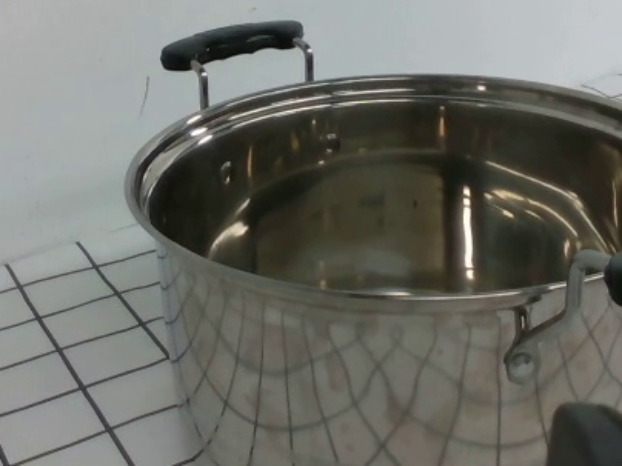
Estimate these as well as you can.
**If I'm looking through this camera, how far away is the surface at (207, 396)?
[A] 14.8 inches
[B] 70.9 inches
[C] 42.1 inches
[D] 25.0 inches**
A

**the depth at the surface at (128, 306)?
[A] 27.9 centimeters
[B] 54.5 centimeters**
B

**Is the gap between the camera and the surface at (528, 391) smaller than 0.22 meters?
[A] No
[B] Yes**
A

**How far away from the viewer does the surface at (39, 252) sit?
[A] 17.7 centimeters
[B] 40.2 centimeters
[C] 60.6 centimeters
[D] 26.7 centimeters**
C

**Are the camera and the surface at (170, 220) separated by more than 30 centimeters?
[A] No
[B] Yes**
B

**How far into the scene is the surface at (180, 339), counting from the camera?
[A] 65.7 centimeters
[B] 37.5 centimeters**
B

